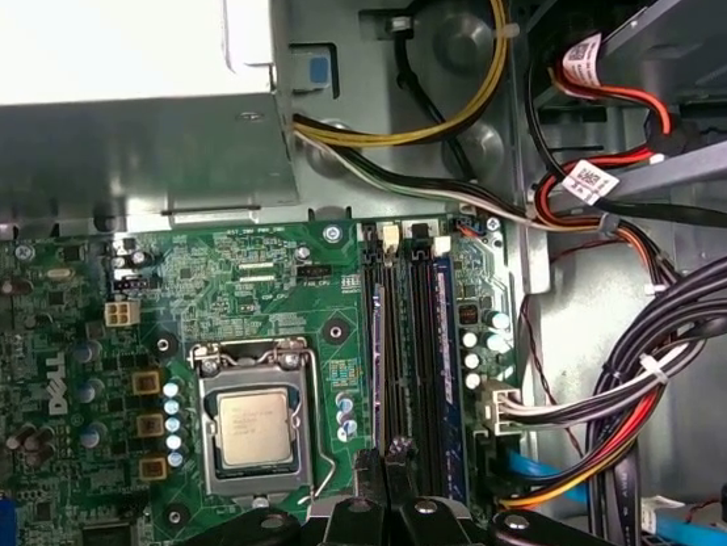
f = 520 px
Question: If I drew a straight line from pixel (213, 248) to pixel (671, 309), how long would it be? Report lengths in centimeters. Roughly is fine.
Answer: 18cm

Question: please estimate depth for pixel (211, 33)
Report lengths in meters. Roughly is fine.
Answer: 0.09m

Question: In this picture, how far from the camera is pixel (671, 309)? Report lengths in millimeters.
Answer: 188mm

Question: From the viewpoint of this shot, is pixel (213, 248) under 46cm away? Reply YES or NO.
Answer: YES

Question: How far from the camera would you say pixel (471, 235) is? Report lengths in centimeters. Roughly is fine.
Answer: 23cm

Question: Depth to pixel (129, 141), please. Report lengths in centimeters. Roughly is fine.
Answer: 11cm

